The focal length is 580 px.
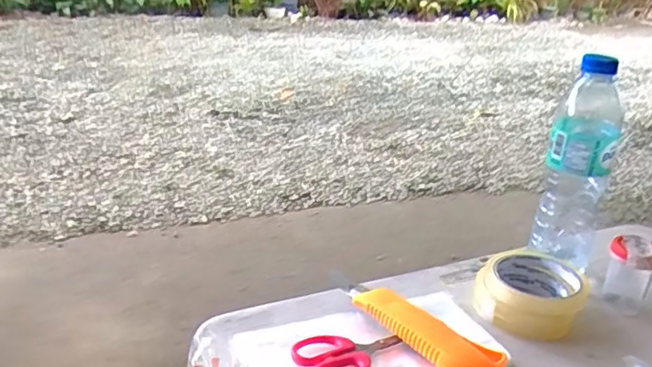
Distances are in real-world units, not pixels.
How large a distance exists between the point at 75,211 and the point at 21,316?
1.761 feet

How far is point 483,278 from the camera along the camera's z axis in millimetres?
564

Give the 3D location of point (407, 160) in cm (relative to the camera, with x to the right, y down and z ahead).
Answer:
(39.0, -10.9, 275.9)

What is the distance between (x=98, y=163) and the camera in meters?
2.378

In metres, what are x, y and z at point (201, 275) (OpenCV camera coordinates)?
(-0.391, 0.288, 1.805)

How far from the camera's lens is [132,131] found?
2664 mm

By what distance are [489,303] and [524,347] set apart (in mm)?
48

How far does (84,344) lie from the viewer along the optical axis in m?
1.472

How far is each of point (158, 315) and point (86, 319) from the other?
0.182m

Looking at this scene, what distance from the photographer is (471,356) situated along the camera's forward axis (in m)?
0.452

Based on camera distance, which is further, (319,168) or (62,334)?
(319,168)

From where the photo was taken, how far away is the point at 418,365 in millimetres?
455

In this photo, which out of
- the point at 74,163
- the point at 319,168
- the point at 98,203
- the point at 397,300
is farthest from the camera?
the point at 319,168

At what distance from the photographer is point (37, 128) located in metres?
2.514

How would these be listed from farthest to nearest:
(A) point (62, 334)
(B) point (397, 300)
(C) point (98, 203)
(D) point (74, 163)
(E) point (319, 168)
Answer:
(E) point (319, 168) > (D) point (74, 163) > (C) point (98, 203) > (A) point (62, 334) > (B) point (397, 300)

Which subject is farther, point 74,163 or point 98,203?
point 74,163

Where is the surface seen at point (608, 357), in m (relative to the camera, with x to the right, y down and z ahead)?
(0.240, 0.148, 0.489)

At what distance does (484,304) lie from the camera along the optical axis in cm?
52.9

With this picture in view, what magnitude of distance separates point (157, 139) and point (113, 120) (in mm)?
313

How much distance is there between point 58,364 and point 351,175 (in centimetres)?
146.4

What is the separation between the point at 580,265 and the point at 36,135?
2.352 meters

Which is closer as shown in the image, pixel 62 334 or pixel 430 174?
pixel 62 334

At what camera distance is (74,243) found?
186.5 centimetres
